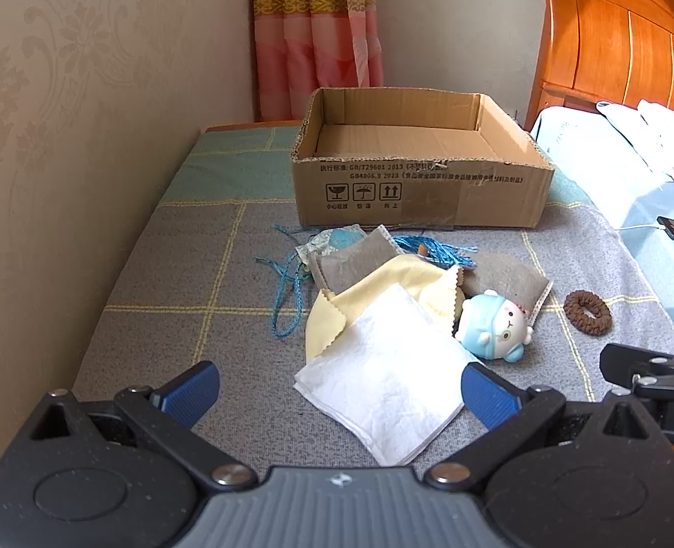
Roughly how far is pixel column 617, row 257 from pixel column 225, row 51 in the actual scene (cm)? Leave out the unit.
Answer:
74.0
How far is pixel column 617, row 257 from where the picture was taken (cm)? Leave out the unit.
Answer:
31.9
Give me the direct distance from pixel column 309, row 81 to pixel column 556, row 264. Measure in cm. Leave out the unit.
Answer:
75.4
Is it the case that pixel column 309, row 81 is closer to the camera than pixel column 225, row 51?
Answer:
no
